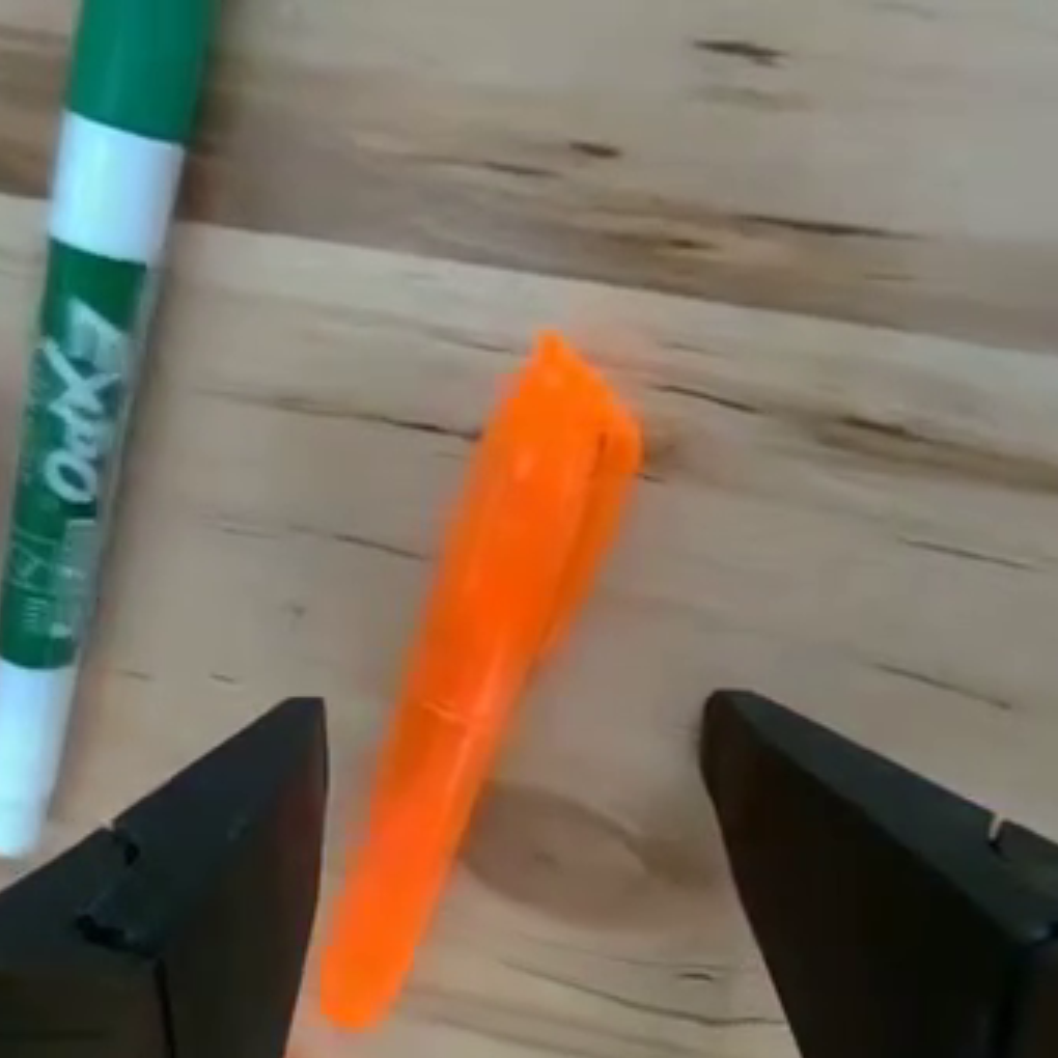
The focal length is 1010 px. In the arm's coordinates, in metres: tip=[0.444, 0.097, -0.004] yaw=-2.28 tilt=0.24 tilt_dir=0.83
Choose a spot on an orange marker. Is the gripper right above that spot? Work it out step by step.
Orange marker: at (468, 667)
Going straight down, the gripper lands at: (539, 713)
Gap right in the image ≈ -0.007 m
Gap up in the image ≈ 0.008 m
Image right, in the arm's axes = (cos(yaw), sin(yaw)) = (cos(-2.28), sin(-2.28)) = (-0.651, -0.759)
Image up, in the arm's axes = (-sin(yaw), cos(yaw)) = (0.759, -0.651)
Move = gap right × image right + gap up × image up = -0.007 × (-0.651, -0.759) + 0.008 × (0.759, -0.651) = (0.011, 0.000) m
Goal = tip + move = (0.444, 0.097) + (0.011, 0.000) = (0.455, 0.097) m
Distance to move = √(0.011² + 0.000²) = 0.011 m
Lined up (within 0.02 m)? 0.011 < 0.02, so yes
